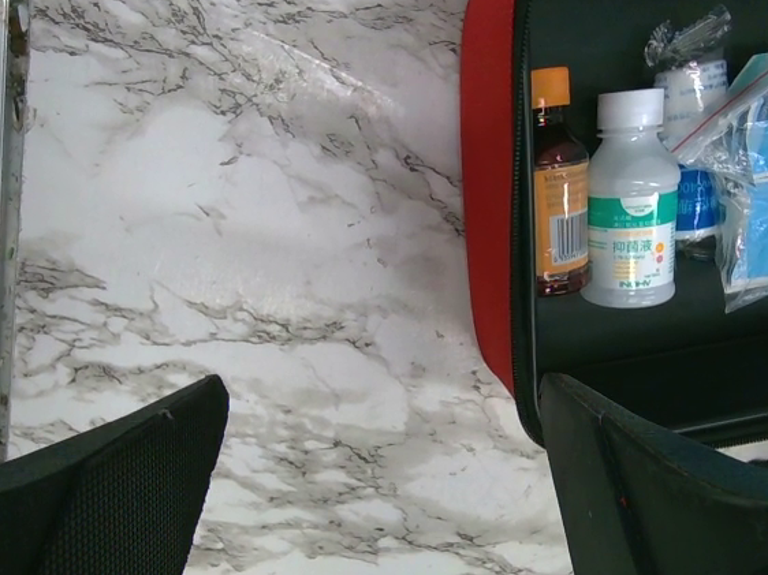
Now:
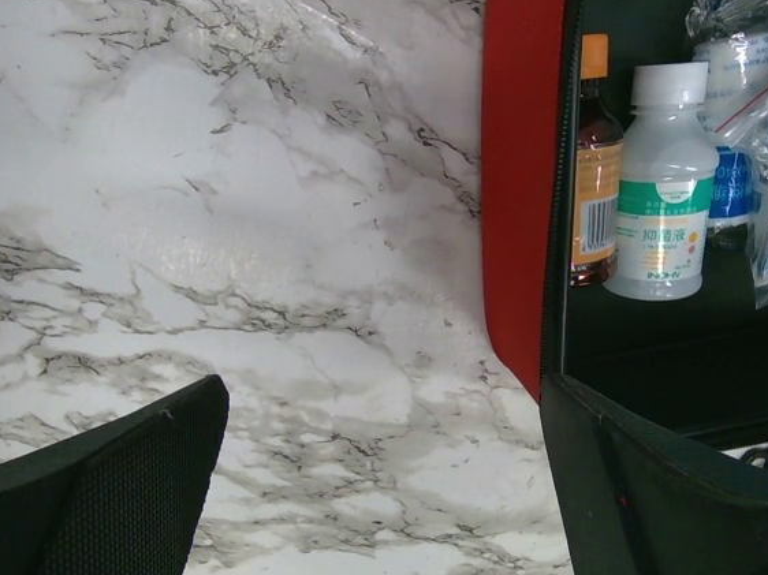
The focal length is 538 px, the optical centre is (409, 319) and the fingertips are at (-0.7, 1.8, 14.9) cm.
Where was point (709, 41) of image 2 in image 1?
[669, 70]
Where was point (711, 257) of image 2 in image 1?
[683, 267]
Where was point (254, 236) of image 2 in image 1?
[259, 256]
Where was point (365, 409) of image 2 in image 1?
[364, 417]
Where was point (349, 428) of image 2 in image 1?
[349, 435]
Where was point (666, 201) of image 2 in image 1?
[631, 214]
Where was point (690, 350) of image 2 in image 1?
[675, 358]
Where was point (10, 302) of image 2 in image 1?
[45, 317]
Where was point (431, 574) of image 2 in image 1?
out of view
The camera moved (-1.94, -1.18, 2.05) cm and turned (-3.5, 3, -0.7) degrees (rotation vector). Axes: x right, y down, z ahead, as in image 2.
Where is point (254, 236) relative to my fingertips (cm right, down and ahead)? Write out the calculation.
Same point in image 1: (259, 256)
Lens distortion: small
With the camera's turn undone = (259, 256) rotated by (3.5, -3, 0.7) degrees = (228, 219)
Disparity in x = 228 - 254 = -26 px
Pixels from centre = 228 - 409 = -181 px
Depth = (focal length × move right - pixels from centre × move ahead) / disparity = (538 × (-1.94) - (-181) × 2.05) / (-26) = (-1043.72 - (-371.05)) / (-26) = -672.67 / (-26) = 25.9 cm
Right of the camera = (x - centre x) × depth / focal length = (254 - 409) × 25.9 / 538 = -7.5 cm
Down from the camera = (y - centre y) × depth / focal length = (236 - 319) × 25.9 / 538 = -4.0 cm
From the fingertips = (right, down, depth) - fingertips = (-7.5, -4.0, 25.9) - (-0.7, 1.8, 14.9) = (-6.8, -5.8, 11.0) cm
Between the fingers? no
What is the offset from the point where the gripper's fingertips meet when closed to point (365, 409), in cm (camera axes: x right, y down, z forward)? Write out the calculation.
Same point in image 1: (364, 417)
Lens distortion: small
With the camera's turn undone = (364, 417) rotated by (3.5, -3, 0.7) degrees = (335, 383)
Disparity in x = 335 - 365 = -30 px
Pixels from centre = 335 - 409 = -74 px
Depth = (focal length × move right - pixels from centre × move ahead) / disparity = (538 × (-1.94) - (-74) × 2.05) / (-30) = (-1043.72 - (-151.7)) / (-30) = -892.02 / (-30) = 29.7 cm
Right of the camera = (x - centre x) × depth / focal length = (365 - 409) × 29.7 / 538 = -2.4 cm
Down from the camera = (y - centre y) × depth / focal length = (409 - 319) × 29.7 / 538 = 5.0 cm
From the fingertips = (right, down, depth) - fingertips = (-2.4, 5.0, 29.7) - (-0.7, 1.8, 14.9) = (-1.7, 3.2, 14.8) cm
Between the fingers? no
